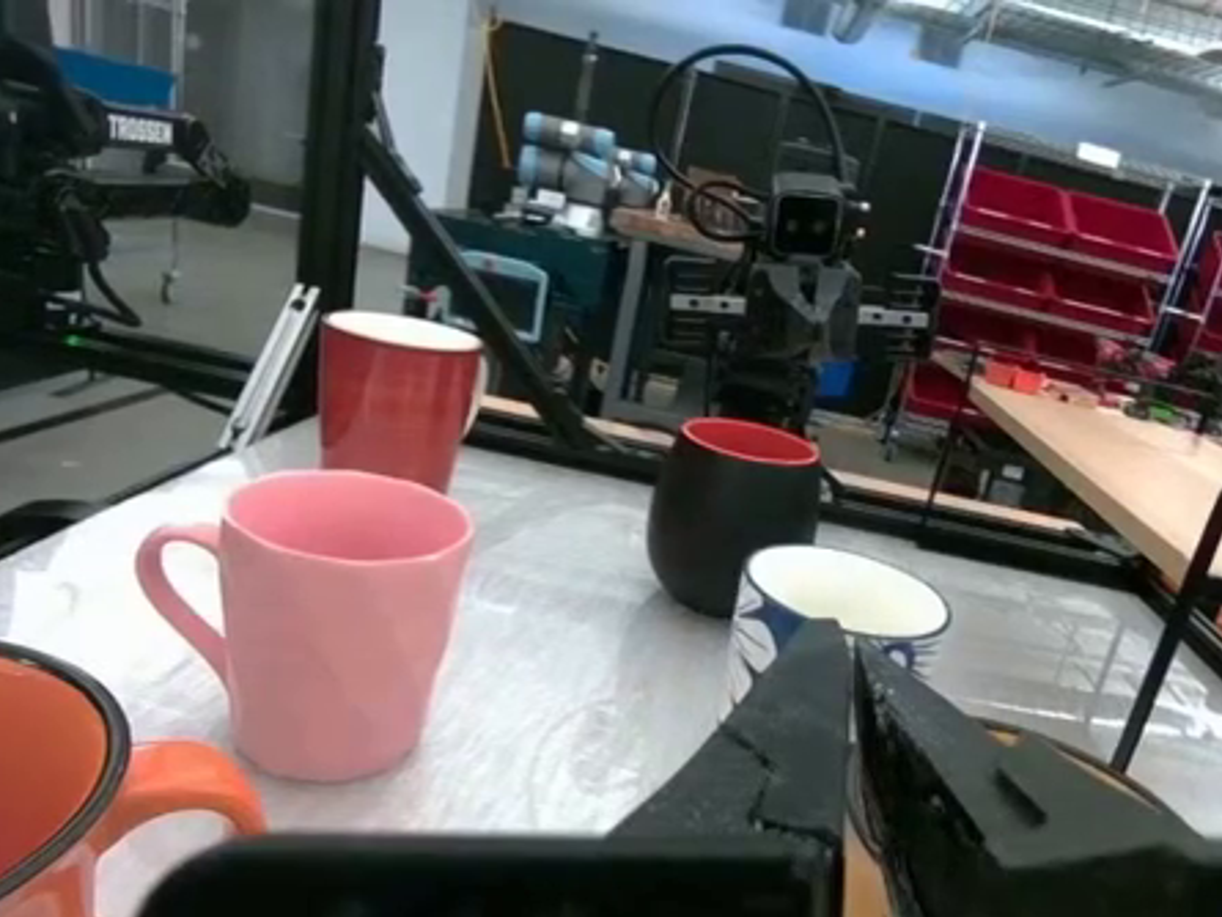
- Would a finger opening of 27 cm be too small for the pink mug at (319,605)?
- Nope.
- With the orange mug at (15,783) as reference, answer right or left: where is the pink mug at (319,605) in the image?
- Right.
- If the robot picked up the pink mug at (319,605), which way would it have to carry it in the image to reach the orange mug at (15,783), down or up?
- Down.
